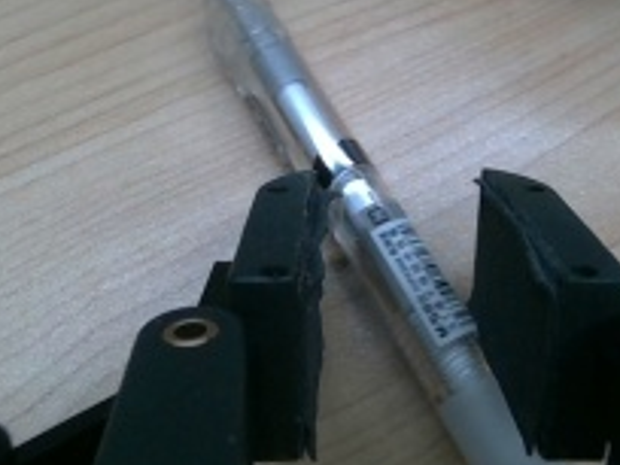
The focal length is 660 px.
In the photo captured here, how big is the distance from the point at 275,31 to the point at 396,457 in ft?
0.238

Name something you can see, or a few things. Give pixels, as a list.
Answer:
- clear-and-white plastic pen (360, 220)

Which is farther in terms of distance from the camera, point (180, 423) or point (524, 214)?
point (524, 214)

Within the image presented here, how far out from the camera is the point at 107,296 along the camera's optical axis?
0.114 metres

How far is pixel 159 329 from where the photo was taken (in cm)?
7.0

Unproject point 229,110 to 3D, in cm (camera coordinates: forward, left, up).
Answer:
(12.9, 1.6, 2.4)

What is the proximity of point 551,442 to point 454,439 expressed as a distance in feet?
0.091

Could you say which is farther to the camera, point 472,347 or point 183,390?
point 472,347

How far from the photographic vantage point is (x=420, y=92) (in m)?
0.129

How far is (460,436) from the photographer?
91 millimetres

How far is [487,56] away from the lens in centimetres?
13.2

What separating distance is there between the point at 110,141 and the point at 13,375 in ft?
0.148

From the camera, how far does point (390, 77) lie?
0.131 metres

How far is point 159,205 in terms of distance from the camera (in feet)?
0.397

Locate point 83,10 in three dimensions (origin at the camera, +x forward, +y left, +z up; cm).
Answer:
(14.2, 4.9, 4.8)

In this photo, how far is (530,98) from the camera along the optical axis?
0.417 ft

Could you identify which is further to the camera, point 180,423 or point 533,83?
point 533,83

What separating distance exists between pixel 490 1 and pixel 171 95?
0.071 meters
